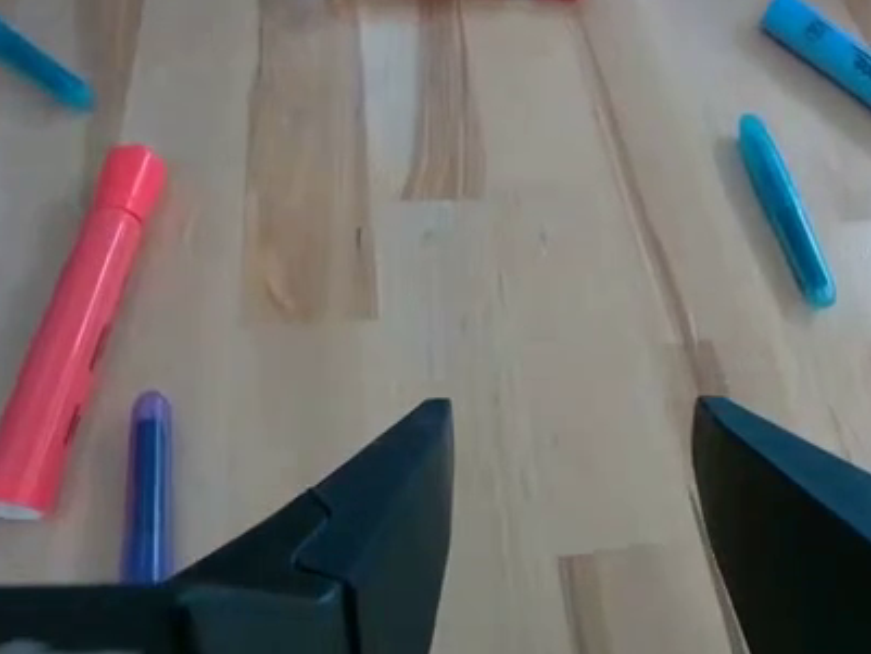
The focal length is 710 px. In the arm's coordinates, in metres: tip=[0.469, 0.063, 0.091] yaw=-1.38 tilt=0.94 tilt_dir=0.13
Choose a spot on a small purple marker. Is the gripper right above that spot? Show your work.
Small purple marker: at (146, 481)
Spot straight below the gripper: (525, 582)
Gap right in the image ≈ -0.103 m
Gap up in the image ≈ 0.021 m
Image right, in the arm's axes = (cos(yaw), sin(yaw)) = (cos(-1.38), sin(-1.38)) = (0.190, -0.982)
Image up, in the arm's axes = (-sin(yaw), cos(yaw)) = (0.982, 0.190)
Move = gap right × image right + gap up × image up = -0.103 × (0.190, -0.982) + 0.021 × (0.982, 0.190) = (0.001, 0.105) m
Goal = tip + move = (0.469, 0.063) + (0.001, 0.105) = (0.470, 0.168) m
Length of the move = √(0.001² + 0.105²) = 0.105 m
Lined up (within 0.02 m)? 0.105 ≥ 0.02, so no
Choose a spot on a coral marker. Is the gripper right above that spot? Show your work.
Coral marker: at (57, 342)
Spot straight below the gripper: (525, 582)
Gap right in the image ≈ -0.134 m
Gap up in the image ≈ 0.056 m
Image right, in the arm's axes = (cos(yaw), sin(yaw)) = (cos(-1.38), sin(-1.38)) = (0.190, -0.982)
Image up, in the arm's axes = (-sin(yaw), cos(yaw)) = (0.982, 0.190)
Move = gap right × image right + gap up × image up = -0.134 × (0.190, -0.982) + 0.056 × (0.982, 0.190) = (0.030, 0.142) m
Goal = tip + move = (0.469, 0.063) + (0.030, 0.142) = (0.499, 0.205) m
Length of the move = √(0.030² + 0.142²) = 0.145 m
Lined up (within 0.02 m)? 0.145 ≥ 0.02, so no
